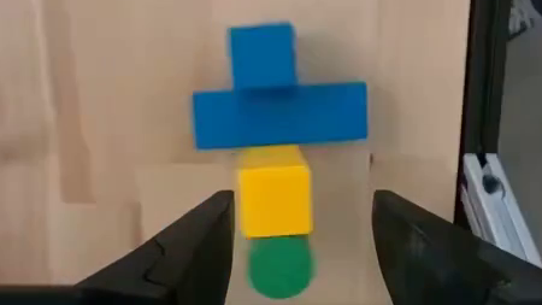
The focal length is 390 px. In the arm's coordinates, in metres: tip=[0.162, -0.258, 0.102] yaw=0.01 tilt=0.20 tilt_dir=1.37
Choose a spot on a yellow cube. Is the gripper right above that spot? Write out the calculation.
Yellow cube: at (275, 198)
Spot straight below the gripper: (294, 174)
Offset right in the picture ≈ -0.007 m
Offset up in the picture ≈ -0.009 m
Picture right, in the arm's axes = (cos(yaw), sin(yaw)) = (cos(0.01), sin(0.01)) = (1.000, 0.010)
Picture up, in the arm's axes = (-sin(yaw), cos(yaw)) = (-0.010, 1.000)
Move = offset right × picture right + offset up × picture up = -0.007 × (1.000, 0.010) + (-0.009) × (-0.010, 1.000) = (-0.007, -0.009) m
Goal = tip + move = (0.162, -0.258) + (-0.007, -0.009) = (0.155, -0.267) m
Distance to move = √((-0.007)² + (-0.009)²) = 0.011 m
Lined up (within 0.02 m)? 0.011 < 0.02, so yes
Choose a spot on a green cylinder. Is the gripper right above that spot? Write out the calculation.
Green cylinder: at (280, 267)
Spot straight below the gripper: (294, 174)
Offset right in the picture ≈ -0.005 m
Offset up in the picture ≈ -0.040 m
Picture right, in the arm's axes = (cos(yaw), sin(yaw)) = (cos(0.01), sin(0.01)) = (1.000, 0.010)
Picture up, in the arm's axes = (-sin(yaw), cos(yaw)) = (-0.010, 1.000)
Move = offset right × picture right + offset up × picture up = -0.005 × (1.000, 0.010) + (-0.040) × (-0.010, 1.000) = (-0.005, -0.040) m
Goal = tip + move = (0.162, -0.258) + (-0.005, -0.040) = (0.157, -0.298) m
Distance to move = √((-0.005)² + (-0.040)²) = 0.040 m
Lined up (within 0.02 m)? 0.040 ≥ 0.02, so no
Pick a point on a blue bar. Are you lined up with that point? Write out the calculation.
Blue bar: at (280, 113)
Spot straight below the gripper: (294, 174)
Offset right in the picture ≈ -0.003 m
Offset up in the picture ≈ 0.020 m
Picture right, in the arm's axes = (cos(yaw), sin(yaw)) = (cos(0.01), sin(0.01)) = (1.000, 0.010)
Picture up, in the arm's axes = (-sin(yaw), cos(yaw)) = (-0.010, 1.000)
Move = offset right × picture right + offset up × picture up = -0.003 × (1.000, 0.010) + 0.020 × (-0.010, 1.000) = (-0.003, 0.020) m
Goal = tip + move = (0.162, -0.258) + (-0.003, 0.020) = (0.159, -0.238) m
Distance to move = √((-0.003)² + 0.020²) = 0.02022 m
Lined up (within 0.02 m)? 0.02022 ≥ 0.02, so no
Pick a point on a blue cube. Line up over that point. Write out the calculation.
Blue cube: at (260, 52)
Spot straight below the gripper: (294, 174)
Offset right in the picture ≈ -0.012 m
Offset up in the picture ≈ 0.049 m
Picture right, in the arm's axes = (cos(yaw), sin(yaw)) = (cos(0.01), sin(0.01)) = (1.000, 0.010)
Picture up, in the arm's axes = (-sin(yaw), cos(yaw)) = (-0.010, 1.000)
Move = offset right × picture right + offset up × picture up = -0.012 × (1.000, 0.010) + 0.049 × (-0.010, 1.000) = (-0.012, 0.049) m
Goal = tip + move = (0.162, -0.258) + (-0.012, 0.049) = (0.150, -0.209) m
Distance to move = √((-0.012)² + 0.049²) = 0.050 m
Lined up already (within 0.02 m)? 0.050 ≥ 0.02, so no
